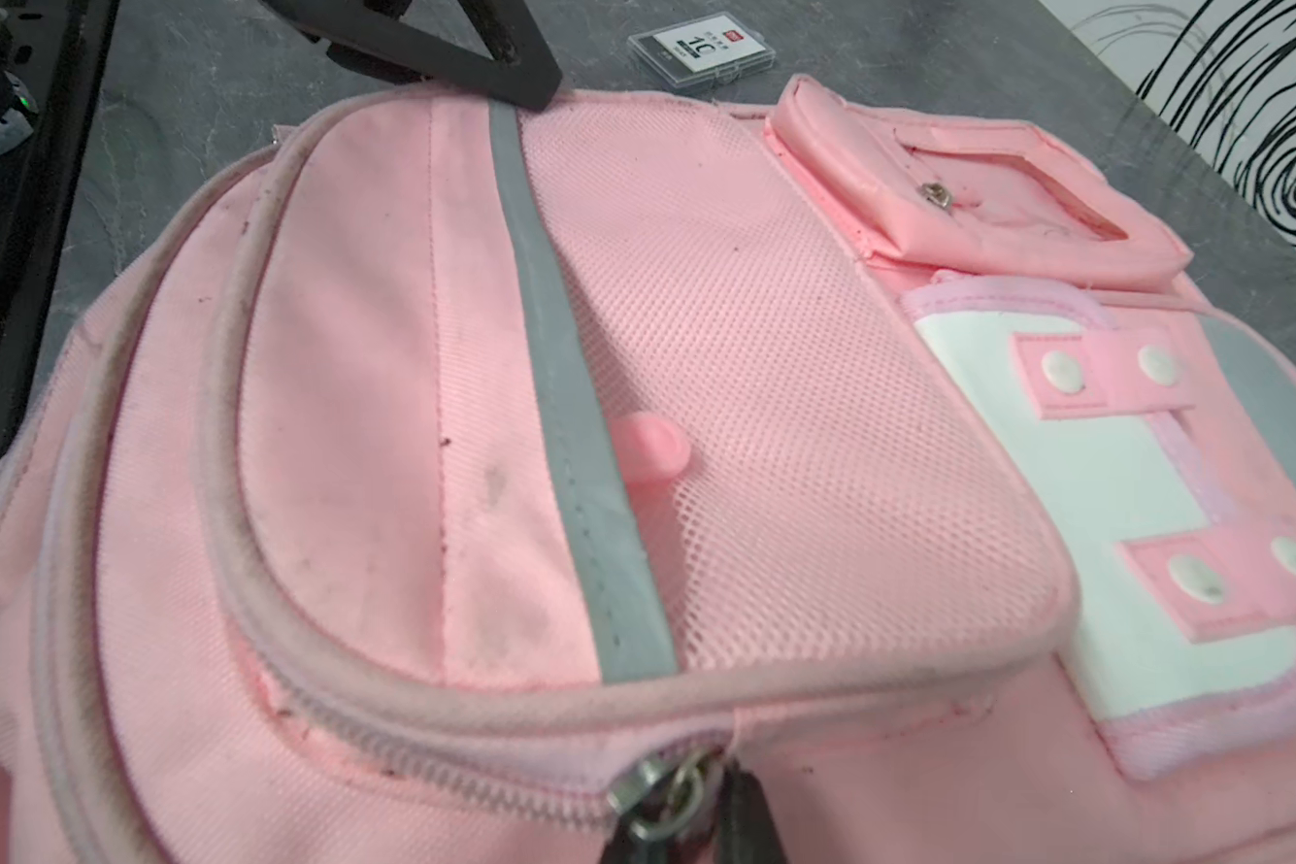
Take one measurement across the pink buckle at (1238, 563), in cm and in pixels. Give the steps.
True span ≈ 2.8 cm
Edges: (1231, 522), (1251, 631)
Span in the image = √((1251 − 1231)² + (631 − 522)²) = 111 px
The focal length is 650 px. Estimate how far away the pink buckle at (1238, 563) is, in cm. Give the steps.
Depth = focal length × true span / span in the image = 650 × 2.8 / 111 = 16.4 cm
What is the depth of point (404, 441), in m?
0.12
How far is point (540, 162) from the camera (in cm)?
19.2
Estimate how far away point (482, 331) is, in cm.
13.5
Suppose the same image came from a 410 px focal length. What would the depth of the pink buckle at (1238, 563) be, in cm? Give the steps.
Depth = focal length × true span / span in the image = 410 × 2.8 / 111 = 10.3 cm
